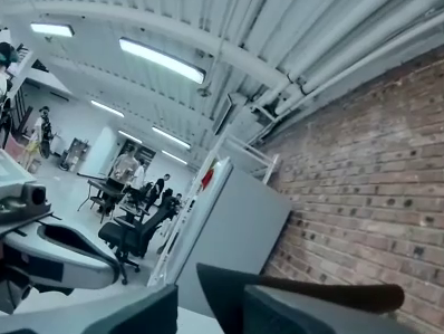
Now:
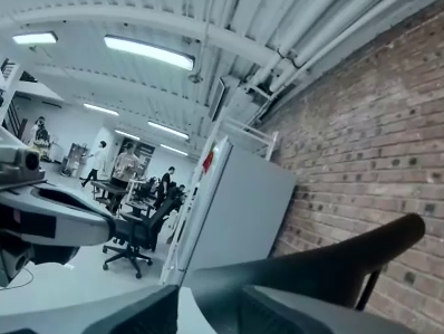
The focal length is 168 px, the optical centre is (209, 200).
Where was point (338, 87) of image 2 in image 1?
[342, 118]
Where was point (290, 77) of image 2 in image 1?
[296, 102]
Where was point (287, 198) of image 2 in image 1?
[281, 222]
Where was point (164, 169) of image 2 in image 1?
[161, 174]
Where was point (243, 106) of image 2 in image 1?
[247, 125]
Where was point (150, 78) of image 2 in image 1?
[159, 85]
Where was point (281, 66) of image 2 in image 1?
[289, 90]
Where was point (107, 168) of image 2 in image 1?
[106, 167]
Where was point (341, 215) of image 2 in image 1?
[333, 247]
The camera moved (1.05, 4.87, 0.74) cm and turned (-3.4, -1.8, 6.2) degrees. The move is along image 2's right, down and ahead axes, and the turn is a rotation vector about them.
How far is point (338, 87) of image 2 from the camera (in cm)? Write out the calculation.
In image 1: (342, 118)
Lens distortion: too large to triangulate
Estimated depth ≈ 91.4 cm
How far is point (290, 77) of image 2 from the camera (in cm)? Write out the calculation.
In image 1: (296, 102)
Lens distortion: too large to triangulate
Estimated depth ≈ 129.0 cm
